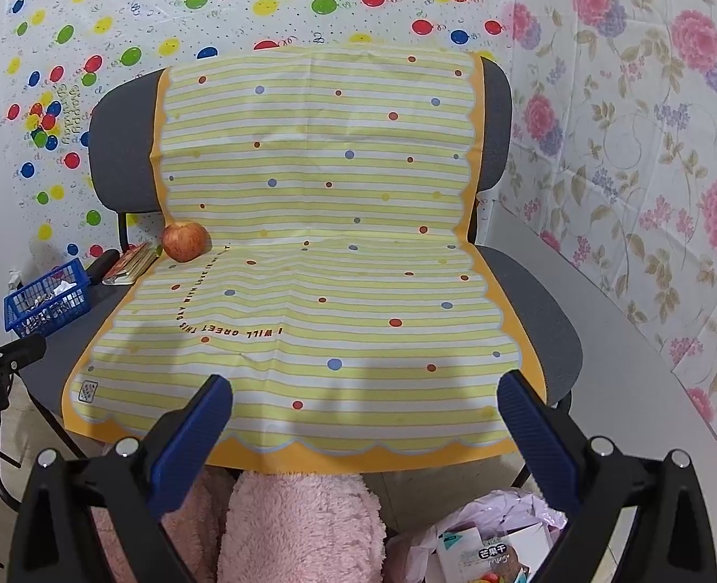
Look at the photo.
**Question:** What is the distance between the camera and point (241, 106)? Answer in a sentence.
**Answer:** It's 45.4 cm away.

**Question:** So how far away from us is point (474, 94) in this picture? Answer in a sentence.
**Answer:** Point (474, 94) sits about 46.6 cm away.

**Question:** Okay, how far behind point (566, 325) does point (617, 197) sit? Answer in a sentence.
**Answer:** Point (617, 197) sits 7.8 cm further back.

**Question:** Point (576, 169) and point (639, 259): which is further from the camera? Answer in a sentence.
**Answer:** Point (576, 169) is further away.

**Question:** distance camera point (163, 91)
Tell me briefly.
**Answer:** Approximately 44.1 cm.

